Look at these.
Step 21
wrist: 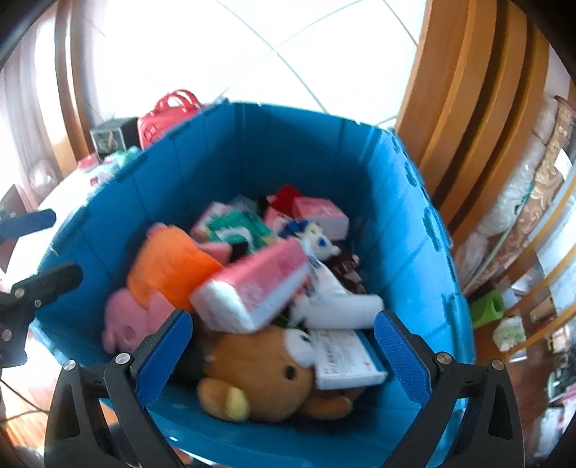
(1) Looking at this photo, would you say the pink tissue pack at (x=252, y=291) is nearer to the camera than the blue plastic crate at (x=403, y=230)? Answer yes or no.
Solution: yes
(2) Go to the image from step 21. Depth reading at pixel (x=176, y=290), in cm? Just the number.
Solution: 21.3
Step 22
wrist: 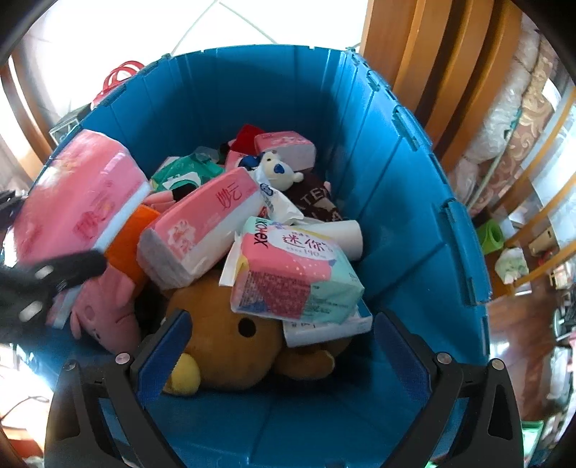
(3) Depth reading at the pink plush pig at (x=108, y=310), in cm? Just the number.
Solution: 16.9
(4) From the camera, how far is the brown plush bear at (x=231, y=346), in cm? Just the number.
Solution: 14.5
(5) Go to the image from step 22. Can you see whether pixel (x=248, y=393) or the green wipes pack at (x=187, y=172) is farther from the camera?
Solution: green wipes pack at (x=187, y=172)
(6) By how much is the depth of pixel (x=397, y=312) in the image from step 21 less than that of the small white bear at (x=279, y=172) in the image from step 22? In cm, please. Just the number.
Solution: 3.5
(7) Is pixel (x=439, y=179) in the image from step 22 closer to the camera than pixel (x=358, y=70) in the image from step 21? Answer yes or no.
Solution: yes
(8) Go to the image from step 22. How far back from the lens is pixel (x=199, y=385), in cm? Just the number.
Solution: 13.7
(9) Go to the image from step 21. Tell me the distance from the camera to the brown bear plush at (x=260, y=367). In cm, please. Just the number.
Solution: 17.4
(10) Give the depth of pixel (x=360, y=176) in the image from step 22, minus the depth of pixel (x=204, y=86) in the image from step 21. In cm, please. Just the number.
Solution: -38.9
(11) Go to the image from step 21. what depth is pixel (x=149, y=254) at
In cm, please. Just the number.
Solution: 22.3
